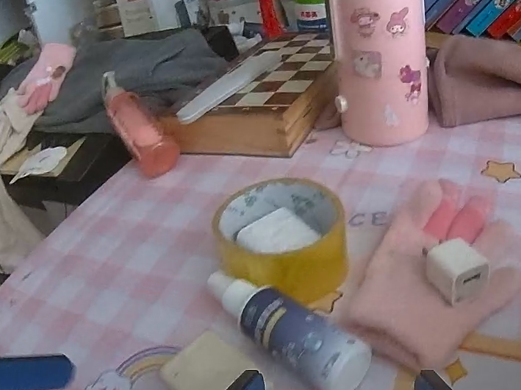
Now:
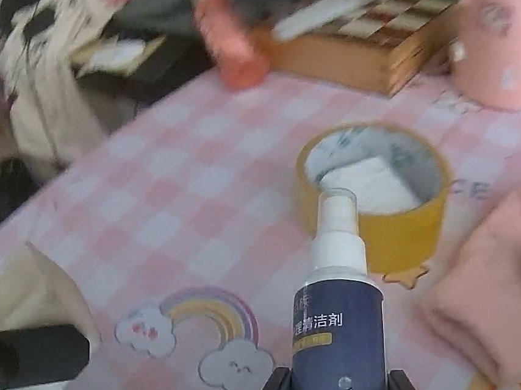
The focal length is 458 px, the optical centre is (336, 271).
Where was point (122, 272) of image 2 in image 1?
[80, 348]
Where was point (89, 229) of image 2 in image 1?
[45, 317]
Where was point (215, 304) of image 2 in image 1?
[165, 358]
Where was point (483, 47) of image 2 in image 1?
[362, 93]
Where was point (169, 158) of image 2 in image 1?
[105, 245]
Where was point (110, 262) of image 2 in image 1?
[68, 342]
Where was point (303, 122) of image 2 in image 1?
[217, 193]
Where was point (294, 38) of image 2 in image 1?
[197, 118]
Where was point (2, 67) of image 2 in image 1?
out of view
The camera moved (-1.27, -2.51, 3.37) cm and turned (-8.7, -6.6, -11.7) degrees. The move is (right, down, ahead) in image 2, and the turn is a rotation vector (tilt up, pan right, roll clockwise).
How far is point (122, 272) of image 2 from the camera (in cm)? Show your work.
Match in image 1: (80, 348)
Lens distortion: too large to triangulate
Depth by eye ≈ 26.3 cm
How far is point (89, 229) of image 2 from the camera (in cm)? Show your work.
Match in image 1: (45, 317)
Lens distortion: too large to triangulate
Depth by eye ≈ 29.0 cm
